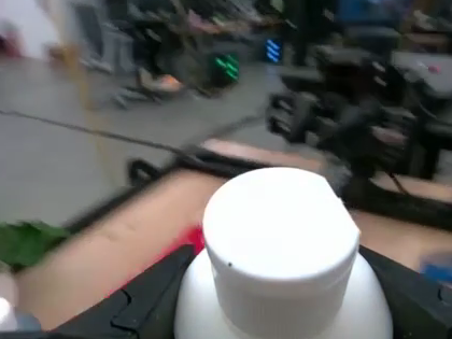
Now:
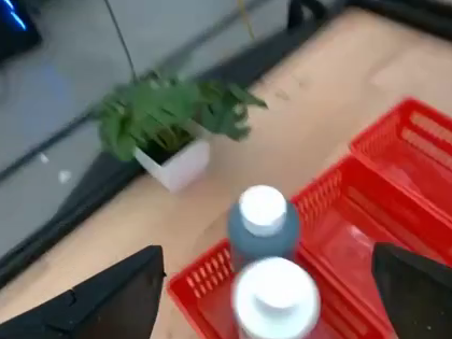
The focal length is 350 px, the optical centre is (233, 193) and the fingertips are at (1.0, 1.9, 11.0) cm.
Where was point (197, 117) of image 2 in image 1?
out of view
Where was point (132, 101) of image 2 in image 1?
out of view
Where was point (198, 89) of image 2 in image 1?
out of view
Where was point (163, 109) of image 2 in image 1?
out of view
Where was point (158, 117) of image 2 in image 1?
out of view
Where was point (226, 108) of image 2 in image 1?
[24, 239]
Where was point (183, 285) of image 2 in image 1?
out of view
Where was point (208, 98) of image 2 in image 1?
[2, 231]
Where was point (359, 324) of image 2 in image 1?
out of view
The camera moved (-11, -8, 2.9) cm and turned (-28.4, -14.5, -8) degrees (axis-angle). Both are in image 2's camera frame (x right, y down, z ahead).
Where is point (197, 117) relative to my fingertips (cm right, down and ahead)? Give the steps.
In image 1: out of view, so can't triangulate
Depth: about 35.0 cm
Right of the camera = (x - centre x) * depth / focal length = (197 - 233) * 35.0 / 350 = -3.6 cm
Down from the camera = (y - centre y) * depth / focal length = (117 - 193) * 35.0 / 350 = -7.6 cm
From the fingertips = (right, down, depth) - fingertips = (-3.6, -7.6, 35.0) - (1.0, 1.9, 11.0) = (-4.6, -9.5, 24.0) cm
Would the fingertips close on that exact spot? no
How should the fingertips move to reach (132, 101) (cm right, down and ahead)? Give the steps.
In image 1: out of view, so can't triangulate
Depth: about 32.3 cm
Right of the camera = (x - centre x) * depth / focal length = (132 - 233) * 32.3 / 350 = -9.3 cm
Down from the camera = (y - centre y) * depth / focal length = (101 - 193) * 32.3 / 350 = -8.5 cm
From the fingertips = (right, down, depth) - fingertips = (-9.3, -8.5, 32.3) - (1.0, 1.9, 11.0) = (-10.3, -10.4, 21.3) cm
Would the fingertips close on that exact spot? no
